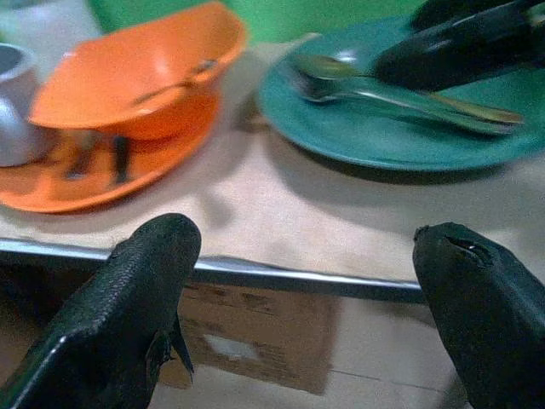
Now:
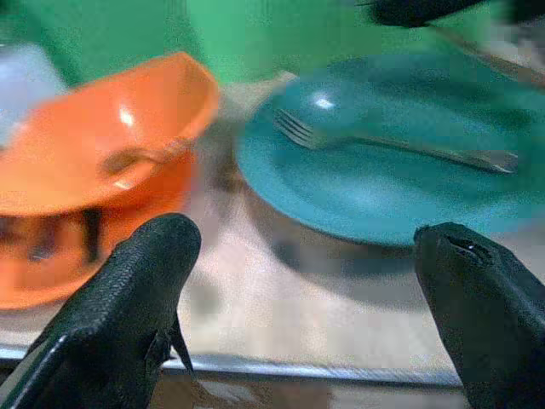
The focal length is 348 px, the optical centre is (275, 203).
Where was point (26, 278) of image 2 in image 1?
[61, 192]
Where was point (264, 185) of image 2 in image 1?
[282, 119]
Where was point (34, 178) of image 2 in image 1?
[73, 107]
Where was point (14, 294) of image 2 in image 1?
[50, 203]
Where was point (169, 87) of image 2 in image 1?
[200, 35]
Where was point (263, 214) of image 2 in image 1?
[279, 150]
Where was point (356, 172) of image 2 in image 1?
[369, 119]
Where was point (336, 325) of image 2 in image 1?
[338, 240]
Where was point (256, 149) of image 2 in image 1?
[277, 92]
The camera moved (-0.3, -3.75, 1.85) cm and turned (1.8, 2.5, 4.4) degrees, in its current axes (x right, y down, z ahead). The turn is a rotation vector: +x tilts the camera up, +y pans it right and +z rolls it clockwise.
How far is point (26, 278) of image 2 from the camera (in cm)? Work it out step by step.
Match in image 1: (61, 192)
Lens distortion: small
With the camera's turn undone = (61, 192) rotated by (-1.8, -2.5, -4.4) degrees = (40, 220)
Shift in y = 220 - 278 = -58 px
Pixels from centre = 220 - 203 = 17 px
Depth = (focal length * move down - pixels from centre * move ahead) / shift = (348 * (-3.75) - 17 * 1.85) / (-58) = (-1305 - 31.45) / (-58) = -1336.45 / (-58) = 23.0 cm
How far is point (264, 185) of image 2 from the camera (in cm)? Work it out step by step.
Match in image 1: (282, 119)
Lens distortion: small
With the camera's turn undone = (282, 119) rotated by (-1.8, -2.5, -4.4) degrees = (261, 131)
Shift in y = 131 - 185 = -54 px
Pixels from centre = 131 - 203 = -72 px
Depth = (focal length * move down - pixels from centre * move ahead) / shift = (348 * (-3.75) - (-72) * 1.85) / (-54) = (-1305 - (-133.2)) / (-54) = -1171.8 / (-54) = 21.7 cm
